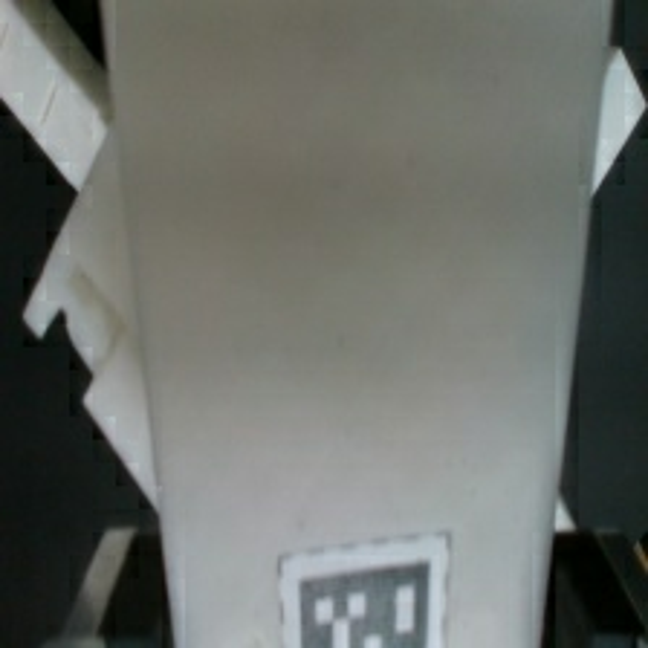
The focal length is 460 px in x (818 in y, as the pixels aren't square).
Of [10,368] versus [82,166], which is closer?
[82,166]

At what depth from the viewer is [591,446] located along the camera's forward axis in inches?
10.55

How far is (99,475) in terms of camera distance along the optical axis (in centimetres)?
24.8

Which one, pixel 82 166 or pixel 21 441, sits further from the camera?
pixel 21 441

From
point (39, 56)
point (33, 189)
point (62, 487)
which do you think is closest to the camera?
point (39, 56)

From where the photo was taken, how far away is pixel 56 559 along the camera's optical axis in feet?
0.84

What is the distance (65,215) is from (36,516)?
0.10m

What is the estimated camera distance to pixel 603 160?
19.7cm

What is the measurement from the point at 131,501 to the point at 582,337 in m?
0.25

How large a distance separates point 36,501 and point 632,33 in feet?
1.09

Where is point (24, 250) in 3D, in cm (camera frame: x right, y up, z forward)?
(-14.5, 1.8, 21.8)

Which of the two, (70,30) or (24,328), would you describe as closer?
(70,30)

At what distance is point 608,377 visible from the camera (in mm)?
258

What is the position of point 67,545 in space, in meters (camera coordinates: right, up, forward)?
(-0.145, -0.071, 0.256)

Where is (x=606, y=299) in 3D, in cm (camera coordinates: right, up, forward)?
(14.9, 0.6, 24.7)

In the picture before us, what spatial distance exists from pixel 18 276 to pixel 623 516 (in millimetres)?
345

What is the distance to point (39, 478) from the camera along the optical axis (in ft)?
0.81

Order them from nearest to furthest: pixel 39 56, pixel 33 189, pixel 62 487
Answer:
pixel 39 56
pixel 33 189
pixel 62 487

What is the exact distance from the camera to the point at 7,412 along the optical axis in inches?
9.28

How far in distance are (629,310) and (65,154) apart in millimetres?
280

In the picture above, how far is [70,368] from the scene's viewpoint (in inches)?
9.18

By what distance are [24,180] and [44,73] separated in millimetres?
47

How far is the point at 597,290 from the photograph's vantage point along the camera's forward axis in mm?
245
